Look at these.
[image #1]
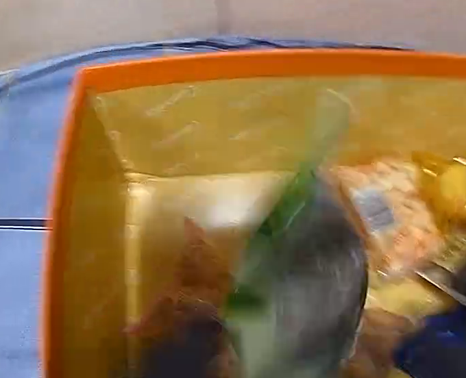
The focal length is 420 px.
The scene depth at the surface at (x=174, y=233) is 10.9 inches.
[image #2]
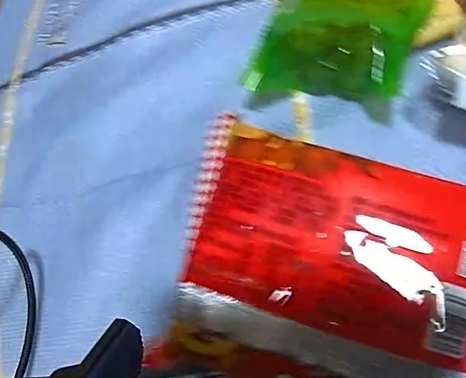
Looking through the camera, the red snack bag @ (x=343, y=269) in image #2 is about 4.5 inches away.
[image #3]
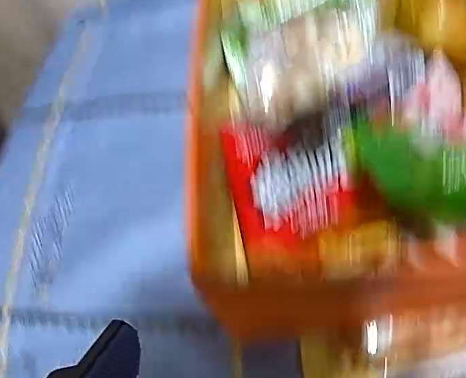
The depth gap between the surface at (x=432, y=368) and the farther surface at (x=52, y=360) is 2.9 inches.
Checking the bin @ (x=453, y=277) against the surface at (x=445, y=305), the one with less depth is the bin @ (x=453, y=277).
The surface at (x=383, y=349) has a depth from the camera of 6.6 inches.
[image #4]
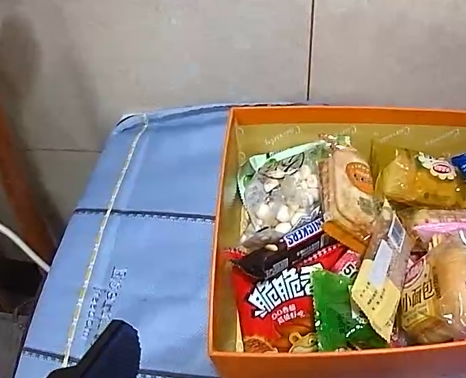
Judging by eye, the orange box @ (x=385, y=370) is 9.6 inches from the camera.
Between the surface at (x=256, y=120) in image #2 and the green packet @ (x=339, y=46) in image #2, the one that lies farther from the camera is the surface at (x=256, y=120) in image #2.
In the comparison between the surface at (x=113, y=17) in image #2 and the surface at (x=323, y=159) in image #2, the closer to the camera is the surface at (x=323, y=159) in image #2.
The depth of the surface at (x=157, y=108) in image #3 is 12.4 inches.
